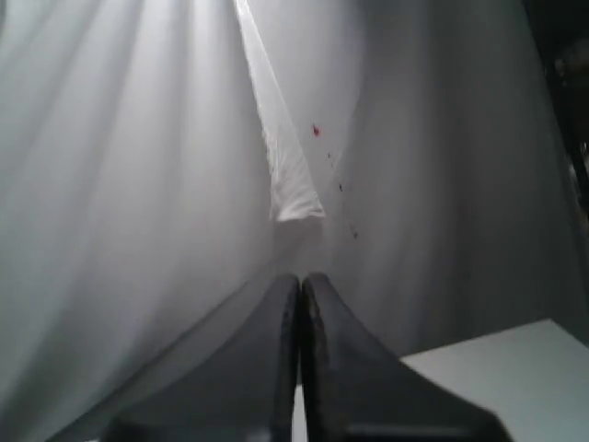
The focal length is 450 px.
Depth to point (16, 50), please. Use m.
0.864 m
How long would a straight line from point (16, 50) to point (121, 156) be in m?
0.270 m
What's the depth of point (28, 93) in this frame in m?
0.876 m
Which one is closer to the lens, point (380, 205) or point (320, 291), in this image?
point (320, 291)
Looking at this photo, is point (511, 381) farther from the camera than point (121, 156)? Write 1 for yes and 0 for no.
0
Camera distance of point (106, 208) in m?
0.917 m
